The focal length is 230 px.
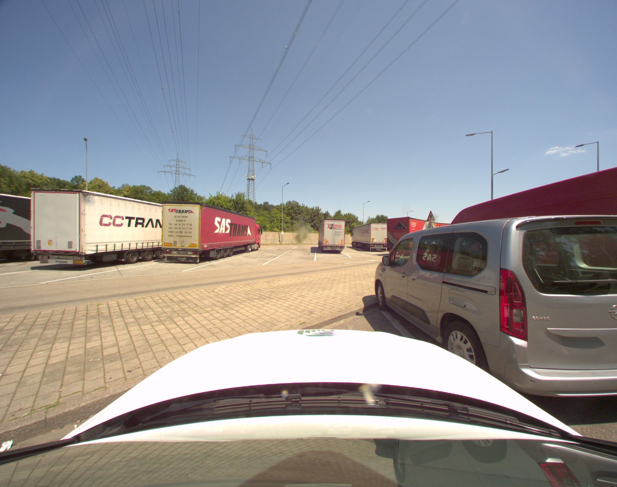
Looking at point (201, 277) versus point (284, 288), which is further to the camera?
point (201, 277)

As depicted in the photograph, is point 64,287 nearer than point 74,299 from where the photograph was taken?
No

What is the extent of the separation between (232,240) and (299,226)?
35.8m

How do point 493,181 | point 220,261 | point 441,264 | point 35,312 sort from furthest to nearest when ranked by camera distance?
point 493,181 → point 220,261 → point 35,312 → point 441,264

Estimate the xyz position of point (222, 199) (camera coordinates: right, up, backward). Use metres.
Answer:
(-17.68, 8.28, -45.32)

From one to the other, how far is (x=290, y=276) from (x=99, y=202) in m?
11.4

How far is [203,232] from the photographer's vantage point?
15.5 m

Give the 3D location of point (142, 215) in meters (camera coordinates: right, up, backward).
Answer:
(-11.28, 1.78, -15.32)

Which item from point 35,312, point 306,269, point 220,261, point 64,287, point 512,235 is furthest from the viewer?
point 220,261

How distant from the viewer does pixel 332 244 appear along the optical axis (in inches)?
1053

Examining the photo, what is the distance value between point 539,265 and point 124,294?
875 cm

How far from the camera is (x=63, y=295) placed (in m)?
6.69

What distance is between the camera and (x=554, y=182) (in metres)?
3.92

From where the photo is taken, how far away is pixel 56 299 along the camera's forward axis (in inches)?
246

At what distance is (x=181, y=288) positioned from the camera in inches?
296

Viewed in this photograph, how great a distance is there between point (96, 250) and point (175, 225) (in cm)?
408

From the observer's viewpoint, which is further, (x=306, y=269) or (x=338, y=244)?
(x=338, y=244)

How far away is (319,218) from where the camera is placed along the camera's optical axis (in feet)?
201

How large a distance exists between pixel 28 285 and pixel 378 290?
12398mm

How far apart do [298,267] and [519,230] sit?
38.5 feet

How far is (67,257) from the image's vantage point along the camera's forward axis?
11745 millimetres

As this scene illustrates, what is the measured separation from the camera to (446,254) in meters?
2.93

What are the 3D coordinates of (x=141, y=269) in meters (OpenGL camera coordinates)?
(-9.47, -1.48, -12.80)
